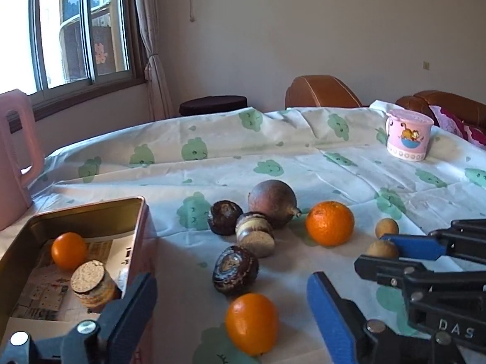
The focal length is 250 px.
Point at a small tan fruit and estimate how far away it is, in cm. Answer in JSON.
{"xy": [387, 227], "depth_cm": 21.1}
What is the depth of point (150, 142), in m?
0.417
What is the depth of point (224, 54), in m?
2.152
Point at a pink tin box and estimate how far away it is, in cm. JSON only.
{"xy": [139, 242], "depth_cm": 18.7}
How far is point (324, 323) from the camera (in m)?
0.090
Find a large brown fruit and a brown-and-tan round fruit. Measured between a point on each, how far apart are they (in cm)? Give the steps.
Large brown fruit: at (274, 197), depth ≈ 23.2 cm
Brown-and-tan round fruit: at (93, 287), depth ≈ 16.0 cm
Offset in the image plane ≈ 15.6 cm
Depth offset = 23.2 − 16.0 = 7.2 cm
Total distance = √(offset in the image plane² + depth offset²) = √(15.6² + 7.2²) = 17.2 cm
